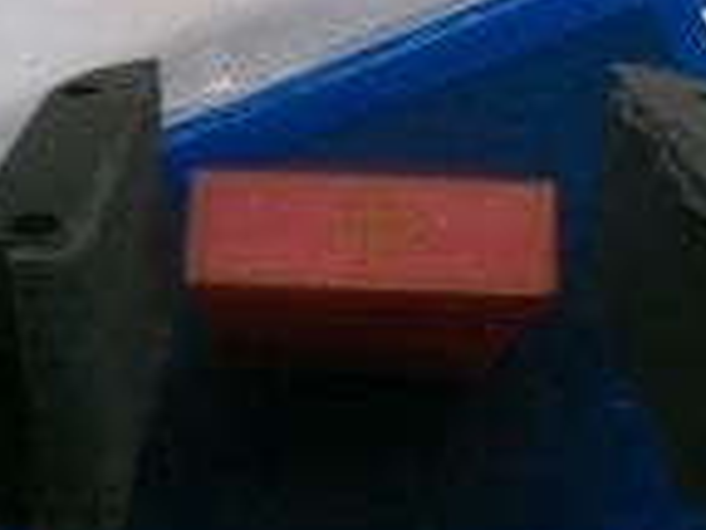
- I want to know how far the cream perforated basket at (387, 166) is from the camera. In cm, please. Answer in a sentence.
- This image doesn't seem to have a cream perforated basket in it.
- Locate a red block with one point.
- (375, 262)
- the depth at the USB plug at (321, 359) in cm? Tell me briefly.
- I don't see any USB plug in this image.
